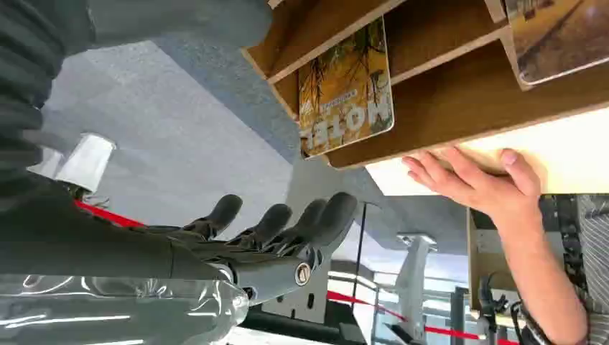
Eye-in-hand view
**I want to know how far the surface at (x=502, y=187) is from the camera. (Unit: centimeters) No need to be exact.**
Around 36 centimeters

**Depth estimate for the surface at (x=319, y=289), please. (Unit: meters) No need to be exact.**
Around 0.87 meters

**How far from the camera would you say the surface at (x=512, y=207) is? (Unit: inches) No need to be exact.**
Around 14 inches

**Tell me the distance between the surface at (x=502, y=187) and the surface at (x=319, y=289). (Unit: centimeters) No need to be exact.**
Around 63 centimeters

